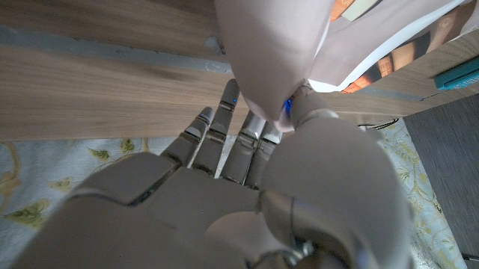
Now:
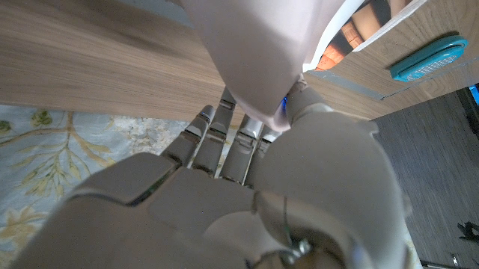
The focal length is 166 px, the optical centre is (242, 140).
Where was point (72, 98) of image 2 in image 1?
[151, 128]
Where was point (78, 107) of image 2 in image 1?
[151, 133]
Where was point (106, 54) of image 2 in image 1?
[188, 100]
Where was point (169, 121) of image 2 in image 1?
hidden
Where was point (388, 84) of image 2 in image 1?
[430, 89]
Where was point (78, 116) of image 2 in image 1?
[150, 140]
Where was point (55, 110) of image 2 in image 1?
[134, 137]
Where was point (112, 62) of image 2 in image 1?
[191, 104]
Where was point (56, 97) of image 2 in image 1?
[140, 129]
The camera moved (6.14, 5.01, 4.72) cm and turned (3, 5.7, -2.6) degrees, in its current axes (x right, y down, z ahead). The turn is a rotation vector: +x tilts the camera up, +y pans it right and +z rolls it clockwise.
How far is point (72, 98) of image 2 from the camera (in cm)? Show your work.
In image 1: (151, 128)
Lens distortion: small
With the camera's turn undone = (151, 128) rotated by (-3, -5.7, 2.6) degrees = (129, 131)
Shift in x = 129 - 72 = 57 px
Pixels from centre = 129 - 242 = -113 px
Depth = (focal length * move right - pixels from centre * move ahead) / shift = (166 * 6.14 - (-113) * 4.72) / 57 = (1019.24 - (-533.36)) / 57 = 1552.6 / 57 = 27.2 cm
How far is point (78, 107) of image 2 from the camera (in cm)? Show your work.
In image 1: (151, 133)
Lens distortion: small
With the camera's turn undone = (151, 133) rotated by (-3, -5.7, 2.6) degrees = (129, 137)
Shift in x = 129 - 78 = 51 px
Pixels from centre = 129 - 242 = -113 px
Depth = (focal length * move right - pixels from centre * move ahead) / shift = (166 * 6.14 - (-113) * 4.72) / 51 = (1019.24 - (-533.36)) / 51 = 1552.6 / 51 = 30.4 cm
